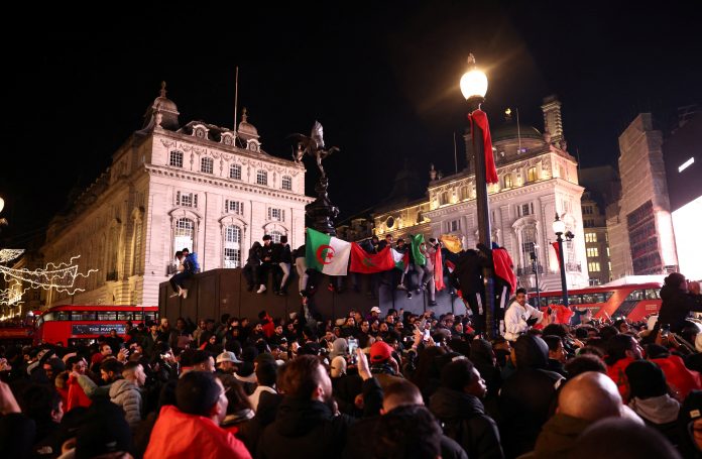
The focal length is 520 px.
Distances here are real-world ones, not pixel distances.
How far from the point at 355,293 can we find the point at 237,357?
9501 millimetres

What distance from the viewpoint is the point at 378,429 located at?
244 cm

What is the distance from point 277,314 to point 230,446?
15.2 m

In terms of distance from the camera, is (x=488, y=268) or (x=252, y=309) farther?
(x=252, y=309)

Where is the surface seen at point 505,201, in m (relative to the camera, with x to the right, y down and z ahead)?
(19.03, -3.47, 63.91)

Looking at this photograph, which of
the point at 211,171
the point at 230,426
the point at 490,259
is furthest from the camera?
the point at 211,171

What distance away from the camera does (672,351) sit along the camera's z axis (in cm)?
631

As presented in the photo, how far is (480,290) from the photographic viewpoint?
32.5 feet

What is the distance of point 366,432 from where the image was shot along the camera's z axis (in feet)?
11.4

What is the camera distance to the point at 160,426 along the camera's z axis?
3.30m

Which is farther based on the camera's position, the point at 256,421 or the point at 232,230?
the point at 232,230

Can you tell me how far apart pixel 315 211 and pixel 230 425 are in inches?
612

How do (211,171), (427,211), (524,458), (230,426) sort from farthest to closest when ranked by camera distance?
(427,211) → (211,171) → (230,426) → (524,458)

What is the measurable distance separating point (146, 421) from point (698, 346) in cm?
651

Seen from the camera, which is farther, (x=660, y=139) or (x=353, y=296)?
(x=660, y=139)

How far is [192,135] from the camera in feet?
189

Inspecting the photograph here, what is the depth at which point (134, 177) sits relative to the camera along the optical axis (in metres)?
56.6

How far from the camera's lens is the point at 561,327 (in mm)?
7172

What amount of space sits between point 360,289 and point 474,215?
176 ft

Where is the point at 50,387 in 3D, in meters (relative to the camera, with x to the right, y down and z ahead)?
(-2.85, 1.50, 4.94)

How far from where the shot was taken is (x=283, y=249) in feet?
59.2

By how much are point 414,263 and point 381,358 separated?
1163cm

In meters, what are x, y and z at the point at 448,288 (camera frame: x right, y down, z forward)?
(3.62, 2.17, 19.33)
